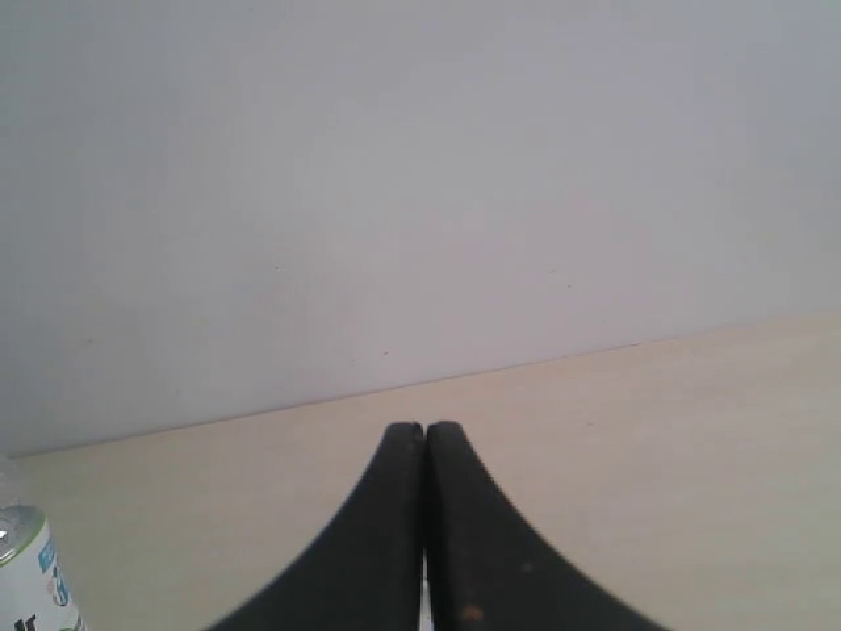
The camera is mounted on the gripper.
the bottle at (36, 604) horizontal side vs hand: left
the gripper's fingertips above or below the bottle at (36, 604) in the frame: above
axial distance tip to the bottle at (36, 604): 15.1 centimeters
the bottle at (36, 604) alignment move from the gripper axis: 19.0 centimeters to the left; 18.6 centimeters down
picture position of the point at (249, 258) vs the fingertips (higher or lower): higher
